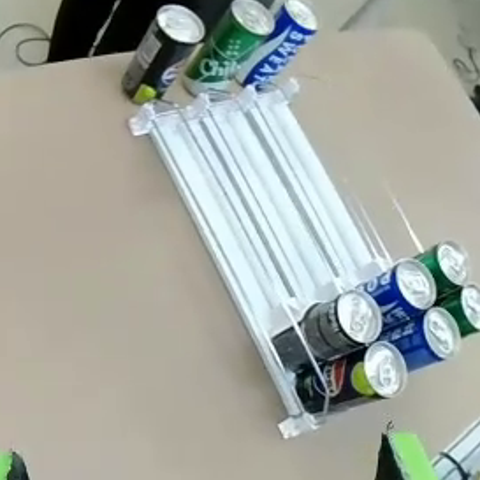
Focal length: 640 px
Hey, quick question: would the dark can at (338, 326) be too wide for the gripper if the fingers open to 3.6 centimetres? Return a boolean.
True
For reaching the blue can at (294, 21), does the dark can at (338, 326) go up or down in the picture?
up
